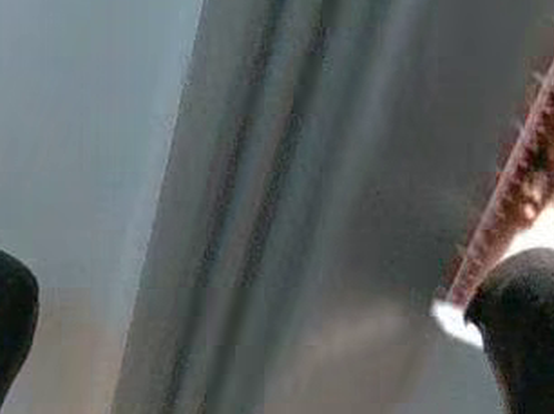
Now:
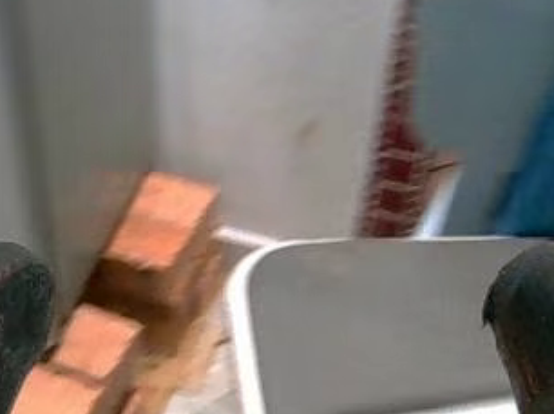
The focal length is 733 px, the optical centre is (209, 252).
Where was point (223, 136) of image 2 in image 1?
hidden
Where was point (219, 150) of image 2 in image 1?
hidden
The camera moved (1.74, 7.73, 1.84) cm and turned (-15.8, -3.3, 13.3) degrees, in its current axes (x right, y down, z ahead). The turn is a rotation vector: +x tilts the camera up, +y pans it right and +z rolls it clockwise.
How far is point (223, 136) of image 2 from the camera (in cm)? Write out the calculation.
Match in image 1: hidden, so can't triangulate
Estimated depth ≈ 100.1 cm
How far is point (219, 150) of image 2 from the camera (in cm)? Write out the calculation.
Match in image 1: hidden, so can't triangulate
Estimated depth ≈ 101.7 cm
